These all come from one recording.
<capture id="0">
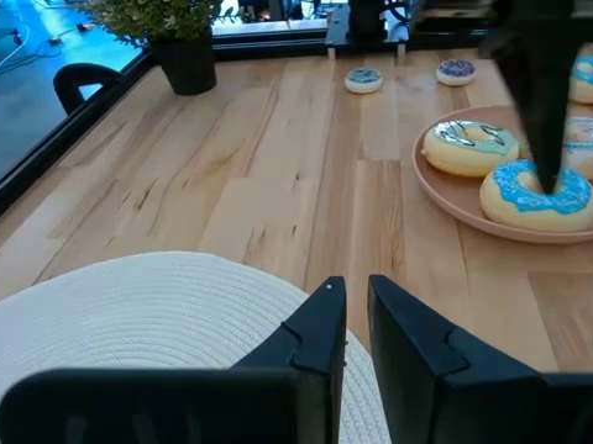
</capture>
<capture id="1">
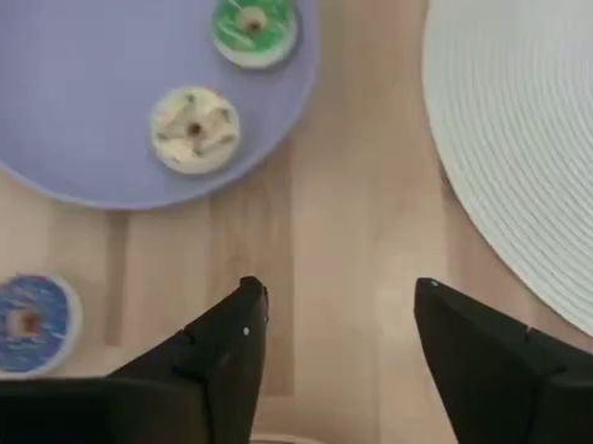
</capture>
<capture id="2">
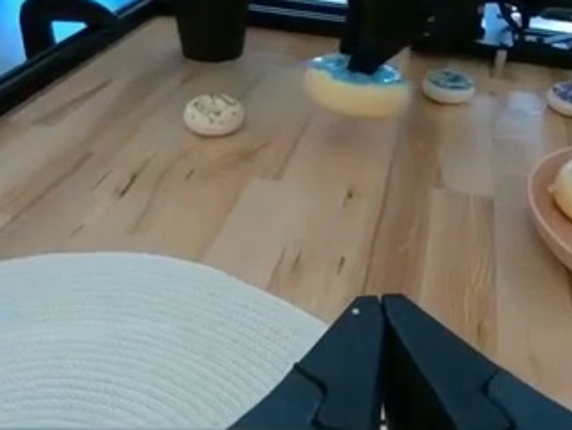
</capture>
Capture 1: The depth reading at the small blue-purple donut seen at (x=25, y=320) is 0.192m.
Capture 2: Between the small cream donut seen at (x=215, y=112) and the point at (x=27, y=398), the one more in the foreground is the point at (x=27, y=398).
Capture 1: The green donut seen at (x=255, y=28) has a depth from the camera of 0.225m.
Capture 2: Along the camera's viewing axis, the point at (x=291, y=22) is 0.695m out.
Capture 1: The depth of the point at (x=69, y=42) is 0.234m.
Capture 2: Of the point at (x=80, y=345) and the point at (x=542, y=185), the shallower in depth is the point at (x=80, y=345).
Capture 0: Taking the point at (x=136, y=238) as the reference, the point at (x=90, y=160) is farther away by 0.116m.
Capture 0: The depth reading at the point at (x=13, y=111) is 2.822m.
